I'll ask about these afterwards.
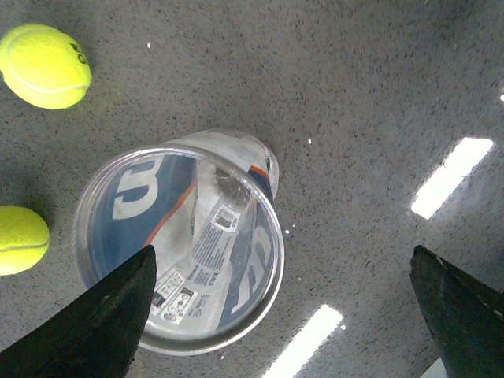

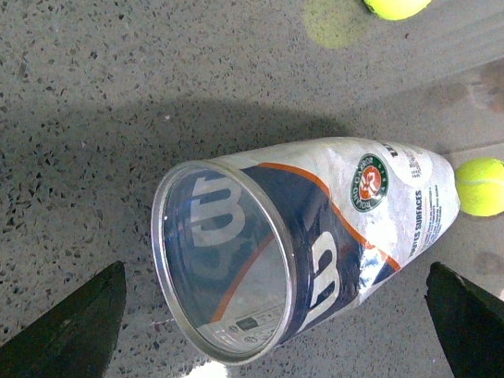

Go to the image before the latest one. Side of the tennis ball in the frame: left.
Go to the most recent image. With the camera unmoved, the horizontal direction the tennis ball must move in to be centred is left.
